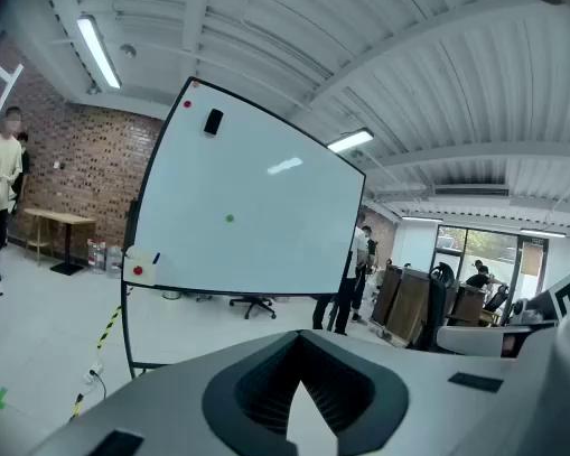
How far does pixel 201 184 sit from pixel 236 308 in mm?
2122

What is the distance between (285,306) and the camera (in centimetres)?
269.7

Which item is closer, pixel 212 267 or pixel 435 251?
pixel 212 267

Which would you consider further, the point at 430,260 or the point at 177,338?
the point at 430,260

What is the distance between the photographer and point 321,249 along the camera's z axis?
1.013 metres

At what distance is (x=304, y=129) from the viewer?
8.916ft

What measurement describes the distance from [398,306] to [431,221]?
3.779m

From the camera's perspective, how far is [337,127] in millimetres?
2469

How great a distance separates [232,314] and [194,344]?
0.777 metres

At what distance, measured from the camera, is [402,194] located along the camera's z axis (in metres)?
3.788

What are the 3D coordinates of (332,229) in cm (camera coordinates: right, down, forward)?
(29.6, 0.4, 104.2)

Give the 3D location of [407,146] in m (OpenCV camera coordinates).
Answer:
(1.986, -1.425, 2.300)

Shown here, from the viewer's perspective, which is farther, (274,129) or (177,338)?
(177,338)

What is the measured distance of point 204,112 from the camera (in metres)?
0.644

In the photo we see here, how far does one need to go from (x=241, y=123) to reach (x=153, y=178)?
44.2 cm

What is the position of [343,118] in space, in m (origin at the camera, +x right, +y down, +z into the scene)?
(0.837, -1.681, 2.263)

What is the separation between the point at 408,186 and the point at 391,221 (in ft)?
4.504

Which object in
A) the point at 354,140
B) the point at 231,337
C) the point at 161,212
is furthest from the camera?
the point at 354,140

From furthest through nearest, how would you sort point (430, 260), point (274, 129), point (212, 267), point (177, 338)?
point (430, 260), point (177, 338), point (274, 129), point (212, 267)

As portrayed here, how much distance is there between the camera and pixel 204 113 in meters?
0.644

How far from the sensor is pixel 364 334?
2.120 m

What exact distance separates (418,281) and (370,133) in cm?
195.2

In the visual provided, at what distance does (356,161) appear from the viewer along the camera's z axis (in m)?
3.420
